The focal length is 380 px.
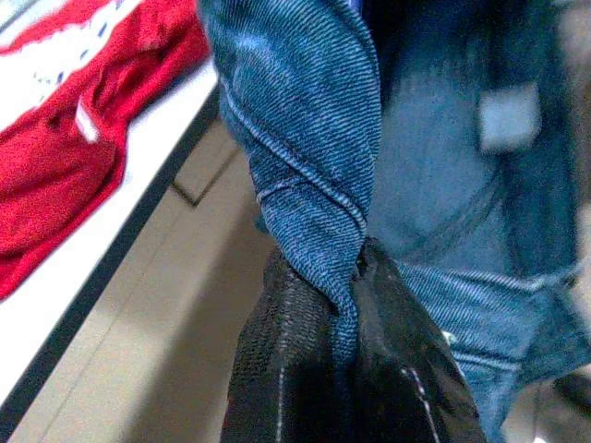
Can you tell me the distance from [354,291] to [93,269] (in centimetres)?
22.2

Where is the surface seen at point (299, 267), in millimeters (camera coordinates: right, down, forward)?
(0, 8, 69)

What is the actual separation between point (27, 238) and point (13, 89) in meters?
0.228

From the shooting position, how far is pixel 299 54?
7.2 cm

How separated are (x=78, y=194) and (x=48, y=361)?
11.2 centimetres

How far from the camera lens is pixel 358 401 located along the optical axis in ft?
0.201

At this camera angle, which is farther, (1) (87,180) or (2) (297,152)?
(1) (87,180)

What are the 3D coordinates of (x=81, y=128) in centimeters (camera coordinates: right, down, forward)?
(-16.2, -7.3, 27.8)

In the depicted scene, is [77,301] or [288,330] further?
[77,301]

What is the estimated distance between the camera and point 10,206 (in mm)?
264

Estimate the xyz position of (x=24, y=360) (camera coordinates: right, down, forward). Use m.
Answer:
(-0.160, 0.079, 0.219)

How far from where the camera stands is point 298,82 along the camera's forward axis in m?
0.072

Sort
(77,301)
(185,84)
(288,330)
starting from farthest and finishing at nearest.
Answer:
(185,84) > (77,301) > (288,330)

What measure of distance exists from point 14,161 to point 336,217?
0.286 metres

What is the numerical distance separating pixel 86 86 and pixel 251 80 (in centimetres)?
31.6

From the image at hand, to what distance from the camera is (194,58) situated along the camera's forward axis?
324mm

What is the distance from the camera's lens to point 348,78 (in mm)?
72

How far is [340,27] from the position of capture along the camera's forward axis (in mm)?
70

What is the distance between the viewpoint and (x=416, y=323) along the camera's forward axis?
0.063m

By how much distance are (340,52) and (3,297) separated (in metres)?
0.295

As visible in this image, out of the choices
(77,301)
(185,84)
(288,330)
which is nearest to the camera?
(288,330)

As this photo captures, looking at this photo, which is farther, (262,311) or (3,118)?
(3,118)

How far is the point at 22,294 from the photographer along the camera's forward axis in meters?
0.254
